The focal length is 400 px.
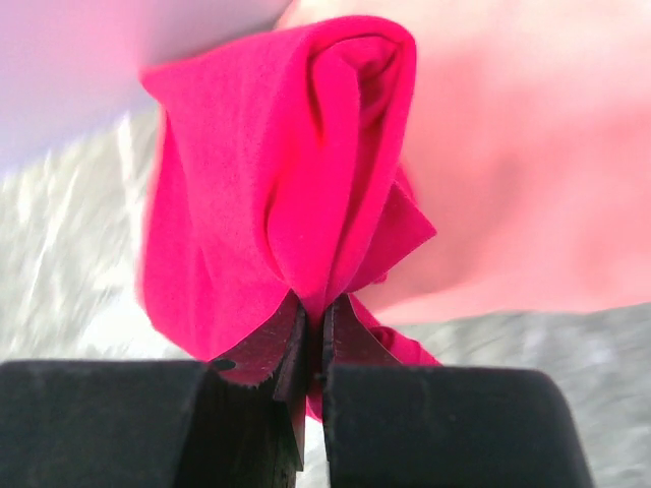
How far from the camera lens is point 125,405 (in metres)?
0.031

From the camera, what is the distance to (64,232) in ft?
1.024

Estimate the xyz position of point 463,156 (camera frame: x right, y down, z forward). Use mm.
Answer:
(77, -51, 237)

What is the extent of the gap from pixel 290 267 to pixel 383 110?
2.46 inches

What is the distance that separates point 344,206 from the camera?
0.403ft

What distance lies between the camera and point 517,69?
0.226m

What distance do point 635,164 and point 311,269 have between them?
210mm

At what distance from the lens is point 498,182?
0.775 feet

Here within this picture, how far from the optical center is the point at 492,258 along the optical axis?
24.5 centimetres

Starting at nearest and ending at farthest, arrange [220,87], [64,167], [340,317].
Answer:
[340,317]
[220,87]
[64,167]

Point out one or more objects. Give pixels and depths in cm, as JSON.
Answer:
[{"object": "red t-shirt", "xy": [285, 193], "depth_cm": 13.1}, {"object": "salmon-pink t-shirt", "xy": [519, 173], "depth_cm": 23.4}]

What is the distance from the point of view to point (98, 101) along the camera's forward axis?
272 millimetres

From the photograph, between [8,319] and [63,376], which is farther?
[8,319]

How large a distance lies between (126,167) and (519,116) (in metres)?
0.278

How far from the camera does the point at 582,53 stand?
218 mm

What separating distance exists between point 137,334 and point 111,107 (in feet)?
0.570

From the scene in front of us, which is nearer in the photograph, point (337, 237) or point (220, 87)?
point (337, 237)

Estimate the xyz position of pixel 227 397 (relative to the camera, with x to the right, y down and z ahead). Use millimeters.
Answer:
(-12, 17, 43)
